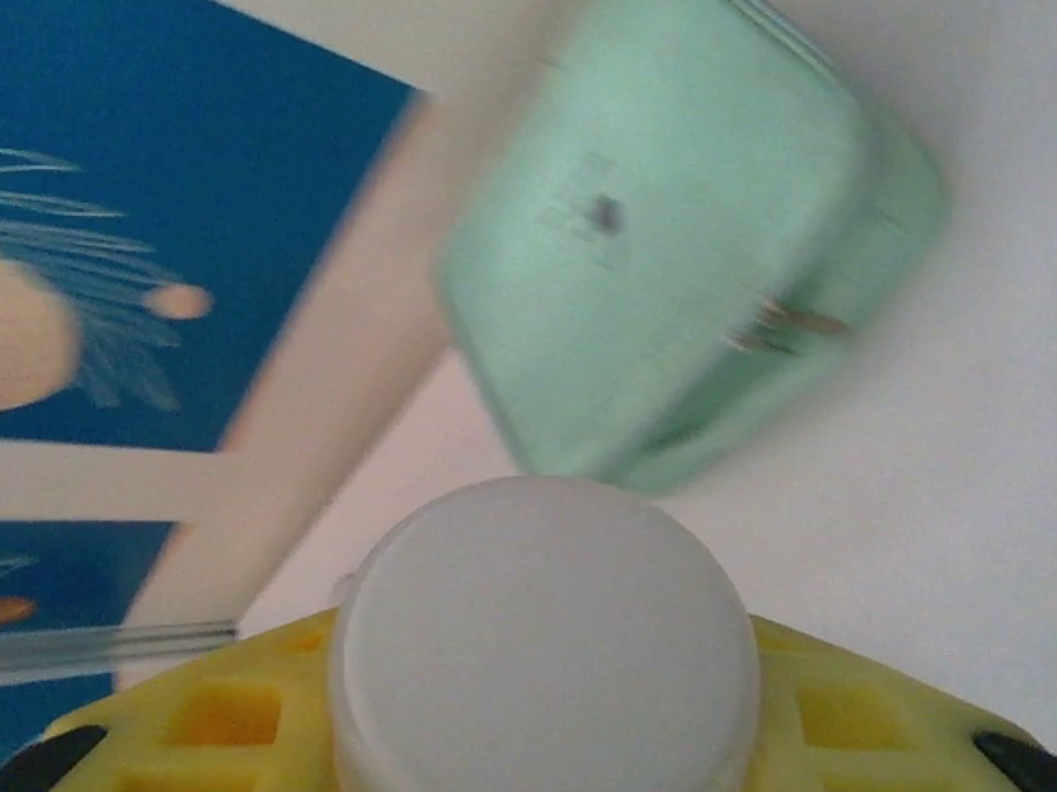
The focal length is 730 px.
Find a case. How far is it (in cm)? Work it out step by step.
Pixel: (678, 218)
Edge pixels: (509, 446), (815, 51)
Span in the image = √((815 − 509)² + (446 − 51)²) = 500 px
Actual span ≈ 25.1 cm
Distance = focal length × actual span / span in the image = 730 × 25.1 / 500 = 36.6 cm
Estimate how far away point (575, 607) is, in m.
0.067
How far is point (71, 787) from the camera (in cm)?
5.5
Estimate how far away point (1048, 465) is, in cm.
29.8
